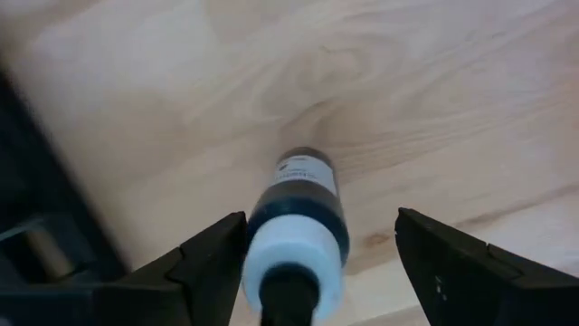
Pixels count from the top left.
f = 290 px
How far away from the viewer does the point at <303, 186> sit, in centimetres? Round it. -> approximately 10 centimetres
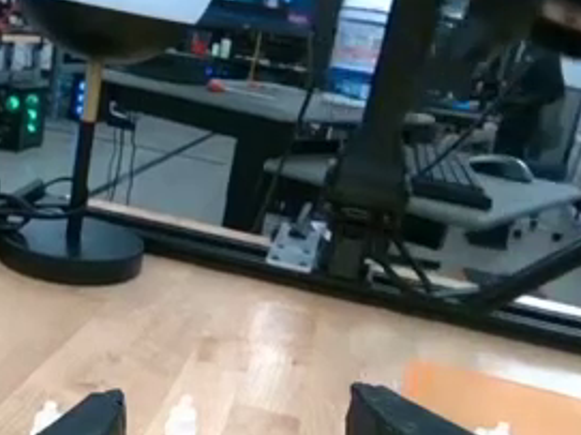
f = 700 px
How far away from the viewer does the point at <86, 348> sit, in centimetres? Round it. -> approximately 52 centimetres
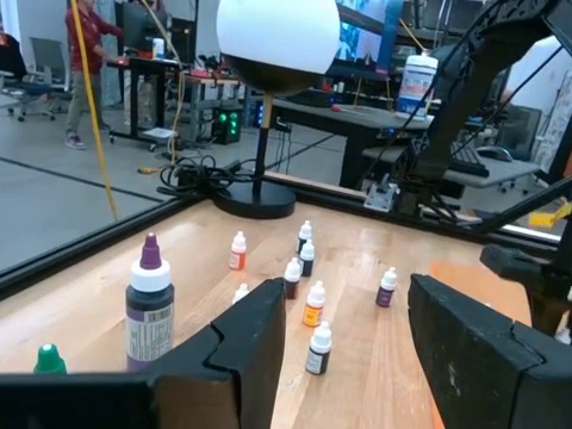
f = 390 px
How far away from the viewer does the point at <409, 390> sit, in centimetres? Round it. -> approximately 33 centimetres
